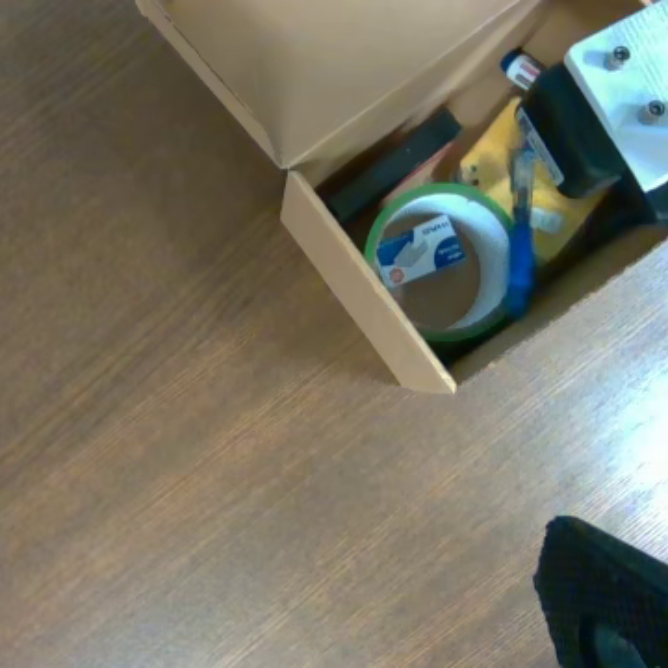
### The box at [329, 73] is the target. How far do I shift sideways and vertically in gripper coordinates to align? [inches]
The sideways and vertical offset from the gripper's axis to the box at [329, 73] is 1.5 inches to the right and 2.3 inches up.

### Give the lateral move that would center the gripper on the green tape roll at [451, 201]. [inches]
For the fingers to line up with the green tape roll at [451, 201], the hand should shift 4.5 inches to the right.

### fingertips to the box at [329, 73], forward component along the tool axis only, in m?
The forward distance from the fingertips along the gripper's axis to the box at [329, 73] is 0.251 metres.

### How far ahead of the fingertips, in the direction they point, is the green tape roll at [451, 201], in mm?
Ignoring sideways offset, the green tape roll at [451, 201] is ahead of the fingertips along the gripper's axis by 274 millimetres.

